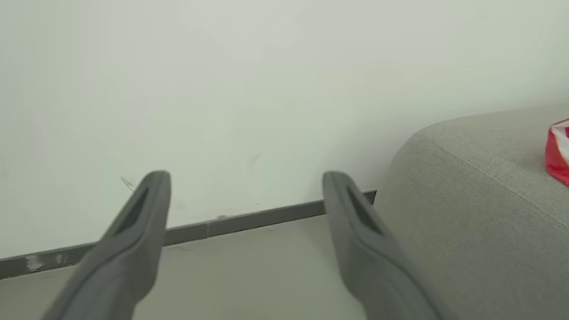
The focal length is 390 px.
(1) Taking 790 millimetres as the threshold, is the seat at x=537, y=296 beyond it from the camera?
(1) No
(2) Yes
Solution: 1
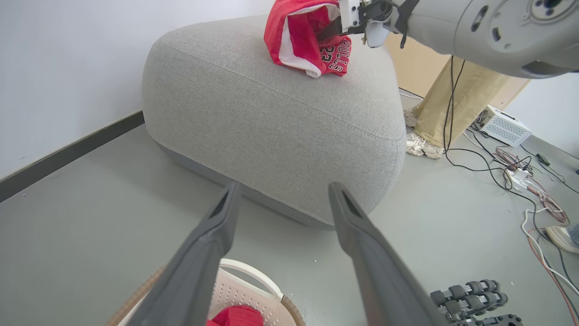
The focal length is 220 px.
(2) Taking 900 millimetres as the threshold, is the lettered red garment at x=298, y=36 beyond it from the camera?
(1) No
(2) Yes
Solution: 1
